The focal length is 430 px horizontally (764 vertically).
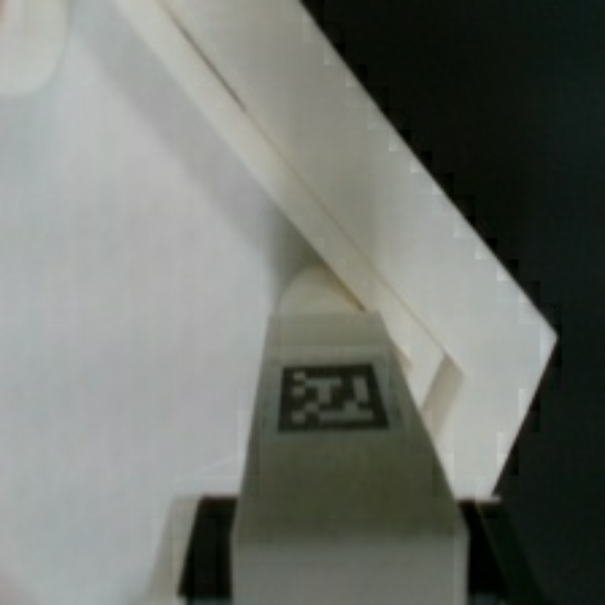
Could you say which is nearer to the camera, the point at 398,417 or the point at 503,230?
the point at 398,417

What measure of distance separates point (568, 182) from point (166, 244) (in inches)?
5.33

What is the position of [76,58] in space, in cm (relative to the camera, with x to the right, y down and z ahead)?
(-7.2, -4.2, 13.3)

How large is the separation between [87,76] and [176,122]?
28 millimetres

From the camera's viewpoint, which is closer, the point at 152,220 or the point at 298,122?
the point at 298,122

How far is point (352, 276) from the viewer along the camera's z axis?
119 mm

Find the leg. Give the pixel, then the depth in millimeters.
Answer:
(336, 406), 80 millimeters

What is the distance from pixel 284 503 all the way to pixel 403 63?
10.2 centimetres

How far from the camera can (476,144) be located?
0.464 feet

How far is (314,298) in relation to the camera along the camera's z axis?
0.438ft

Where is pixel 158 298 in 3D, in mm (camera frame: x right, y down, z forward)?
(-50, 0, 145)

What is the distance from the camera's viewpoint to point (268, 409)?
7.9cm

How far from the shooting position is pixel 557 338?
0.495 feet

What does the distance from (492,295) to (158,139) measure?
0.347ft

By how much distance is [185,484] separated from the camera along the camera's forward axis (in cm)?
15.5

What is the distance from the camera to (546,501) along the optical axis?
15.9 cm

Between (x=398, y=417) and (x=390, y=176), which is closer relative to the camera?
(x=398, y=417)

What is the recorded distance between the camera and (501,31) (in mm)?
138
